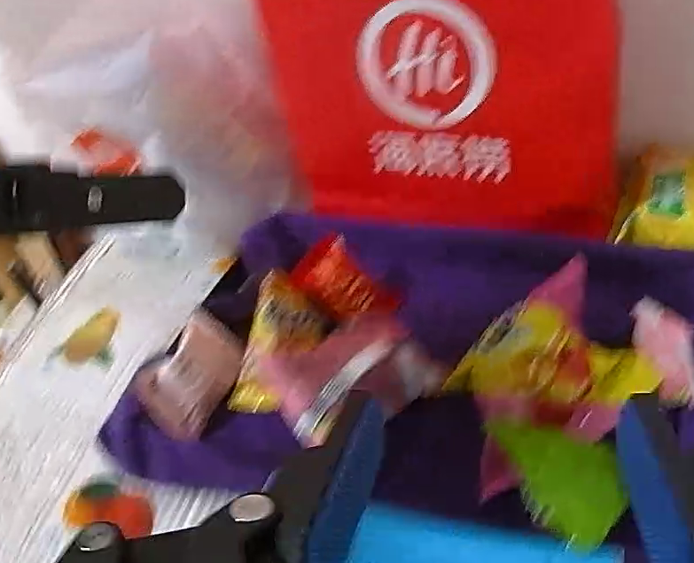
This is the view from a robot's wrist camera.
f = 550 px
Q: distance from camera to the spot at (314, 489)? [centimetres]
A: Maybe 8.8 cm.
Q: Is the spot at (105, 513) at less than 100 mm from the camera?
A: No
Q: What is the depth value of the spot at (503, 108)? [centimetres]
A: Estimated at 29.6 cm.
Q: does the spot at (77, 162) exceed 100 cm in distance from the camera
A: No
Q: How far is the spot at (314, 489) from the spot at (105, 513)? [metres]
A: Just about 0.296 m.
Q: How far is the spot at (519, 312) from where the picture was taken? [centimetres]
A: Maybe 25.0 cm.
